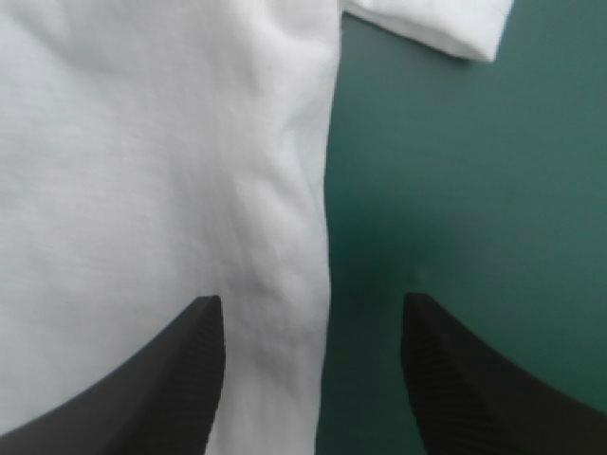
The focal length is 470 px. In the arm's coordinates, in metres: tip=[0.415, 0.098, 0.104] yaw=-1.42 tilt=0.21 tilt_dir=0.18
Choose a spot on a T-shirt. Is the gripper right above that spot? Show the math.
T-shirt: pixel (165, 122)
Going straight down, the gripper lands at: (307, 306)
Error right in the picture: about -0.041 m
Error up in the picture: about 0.052 m
Picture right, in the arm's axes = (cos(yaw), sin(yaw)) = (cos(-1.42), sin(-1.42)) = (0.150, -0.989)
Picture up, in the arm's axes = (-sin(yaw), cos(yaw)) = (0.989, 0.150)
Move = error right * picture right + error up * picture up = -0.041 * (0.150, -0.989) + 0.052 * (0.989, 0.150) = (0.045, 0.048) m
New position = tip + move = (0.415, 0.098) + (0.045, 0.048) = (0.460, 0.146) m
Length of the move = sqrt(0.045^2 + 0.048^2) = 0.066 m
Lined up (within 0.02 m)? 0.066 >= 0.02, so no
